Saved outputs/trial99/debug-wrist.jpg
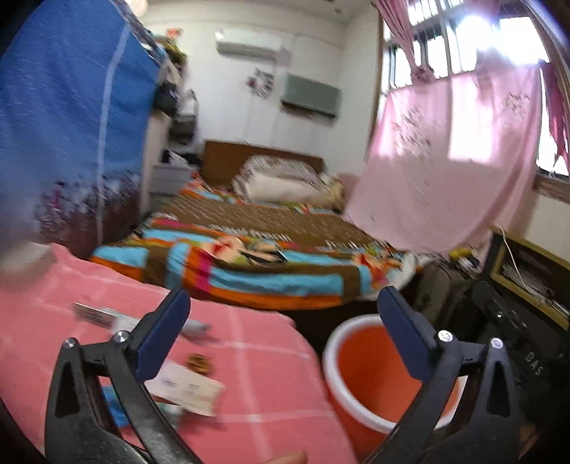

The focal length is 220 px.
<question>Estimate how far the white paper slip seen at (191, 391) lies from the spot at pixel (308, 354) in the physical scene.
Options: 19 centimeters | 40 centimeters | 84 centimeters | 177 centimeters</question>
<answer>19 centimeters</answer>
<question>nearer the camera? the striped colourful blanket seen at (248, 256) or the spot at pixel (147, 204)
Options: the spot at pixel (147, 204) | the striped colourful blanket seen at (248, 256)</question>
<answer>the striped colourful blanket seen at (248, 256)</answer>
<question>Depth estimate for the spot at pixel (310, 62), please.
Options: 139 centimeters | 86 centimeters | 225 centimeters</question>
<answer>225 centimeters</answer>
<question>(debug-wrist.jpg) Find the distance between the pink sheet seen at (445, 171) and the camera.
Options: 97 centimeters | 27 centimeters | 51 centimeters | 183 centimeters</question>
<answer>97 centimeters</answer>
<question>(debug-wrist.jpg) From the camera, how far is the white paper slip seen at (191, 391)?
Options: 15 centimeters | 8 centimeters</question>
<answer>15 centimeters</answer>
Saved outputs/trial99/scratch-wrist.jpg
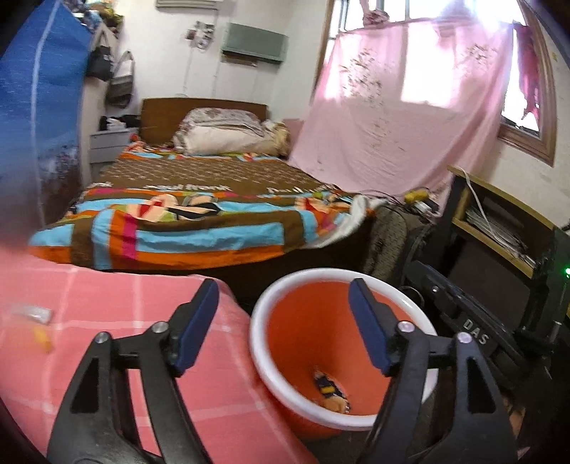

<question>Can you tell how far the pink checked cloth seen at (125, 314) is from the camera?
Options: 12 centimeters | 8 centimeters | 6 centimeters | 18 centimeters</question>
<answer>18 centimeters</answer>
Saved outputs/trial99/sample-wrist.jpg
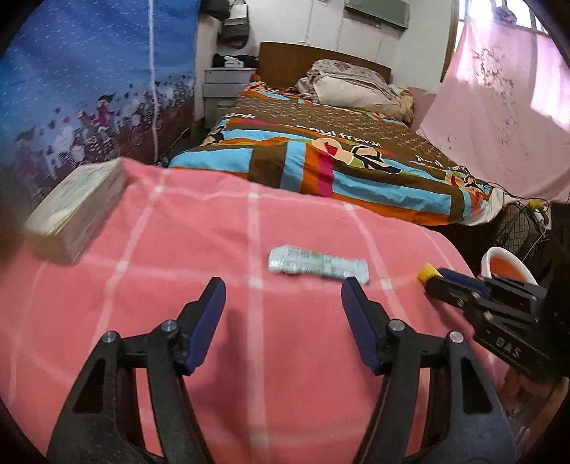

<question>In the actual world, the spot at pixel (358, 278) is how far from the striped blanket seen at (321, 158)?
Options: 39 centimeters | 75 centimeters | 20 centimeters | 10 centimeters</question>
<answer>39 centimeters</answer>
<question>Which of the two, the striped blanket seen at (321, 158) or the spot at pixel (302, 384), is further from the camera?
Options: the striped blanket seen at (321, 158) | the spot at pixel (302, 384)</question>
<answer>the striped blanket seen at (321, 158)</answer>
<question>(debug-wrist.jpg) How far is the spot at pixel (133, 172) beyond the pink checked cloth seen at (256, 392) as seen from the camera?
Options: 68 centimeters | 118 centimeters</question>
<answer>118 centimeters</answer>
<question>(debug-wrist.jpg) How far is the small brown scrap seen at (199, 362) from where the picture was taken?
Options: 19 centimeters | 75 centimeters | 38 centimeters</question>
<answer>19 centimeters</answer>
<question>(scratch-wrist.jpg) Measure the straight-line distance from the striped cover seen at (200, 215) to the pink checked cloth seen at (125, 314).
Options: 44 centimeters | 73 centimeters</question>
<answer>44 centimeters</answer>
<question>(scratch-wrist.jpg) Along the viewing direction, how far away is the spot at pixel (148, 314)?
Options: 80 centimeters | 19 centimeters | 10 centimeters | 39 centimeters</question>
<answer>19 centimeters</answer>
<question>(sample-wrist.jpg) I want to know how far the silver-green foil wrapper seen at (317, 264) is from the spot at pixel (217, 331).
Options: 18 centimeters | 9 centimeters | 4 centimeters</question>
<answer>9 centimeters</answer>
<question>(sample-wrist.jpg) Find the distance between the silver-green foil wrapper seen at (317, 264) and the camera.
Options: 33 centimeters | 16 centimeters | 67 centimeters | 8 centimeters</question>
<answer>16 centimeters</answer>
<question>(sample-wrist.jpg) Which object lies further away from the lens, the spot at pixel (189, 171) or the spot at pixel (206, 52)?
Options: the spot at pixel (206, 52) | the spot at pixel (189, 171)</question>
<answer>the spot at pixel (206, 52)</answer>
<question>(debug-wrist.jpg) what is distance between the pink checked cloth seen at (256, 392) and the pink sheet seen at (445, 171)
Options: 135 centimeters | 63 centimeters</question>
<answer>135 centimeters</answer>
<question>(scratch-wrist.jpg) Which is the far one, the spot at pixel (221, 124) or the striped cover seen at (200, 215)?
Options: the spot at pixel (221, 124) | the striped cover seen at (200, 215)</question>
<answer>the spot at pixel (221, 124)</answer>
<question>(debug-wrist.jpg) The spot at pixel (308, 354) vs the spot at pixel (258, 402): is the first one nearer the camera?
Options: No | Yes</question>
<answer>No</answer>
